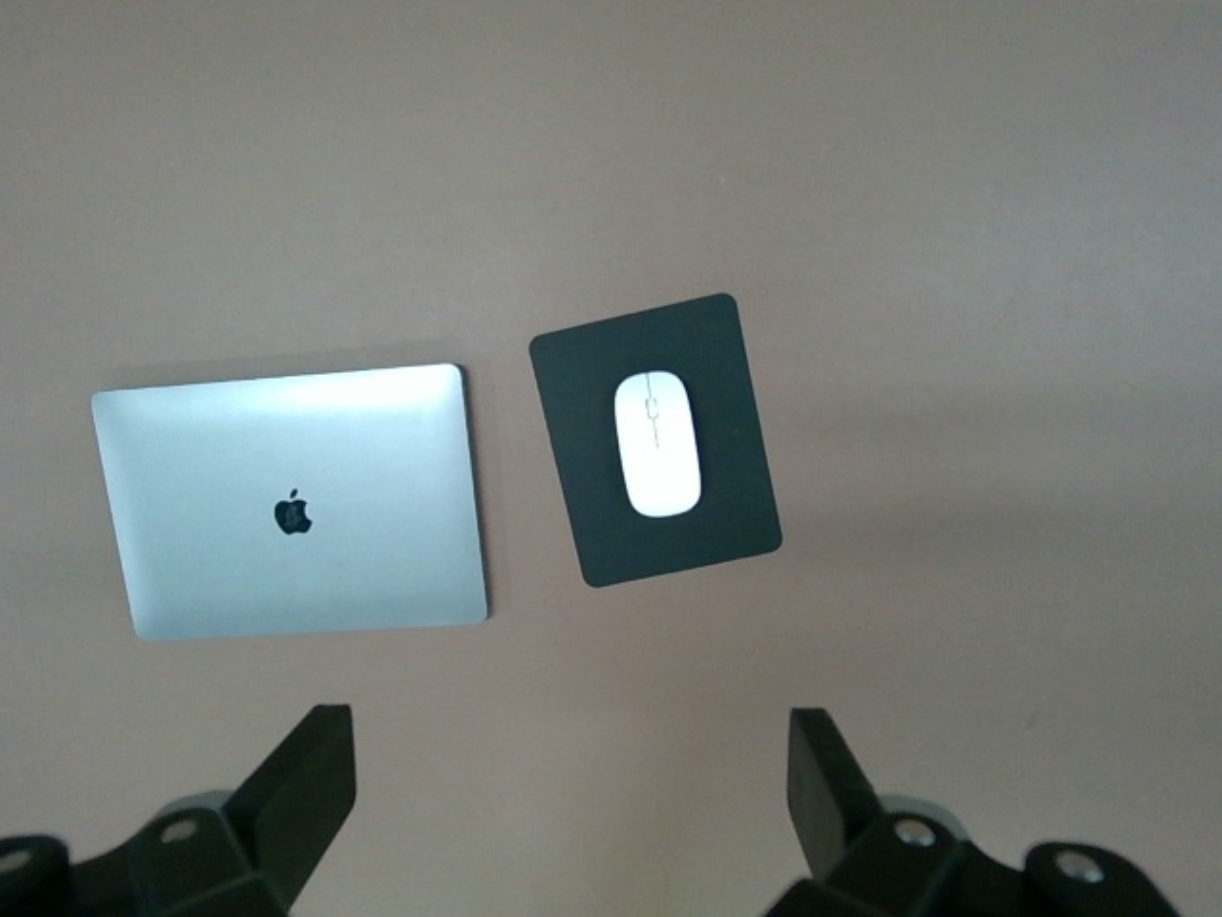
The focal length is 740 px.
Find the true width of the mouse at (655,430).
About 0.058 m
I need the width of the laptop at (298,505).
About 0.209 m
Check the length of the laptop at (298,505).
About 0.307 m
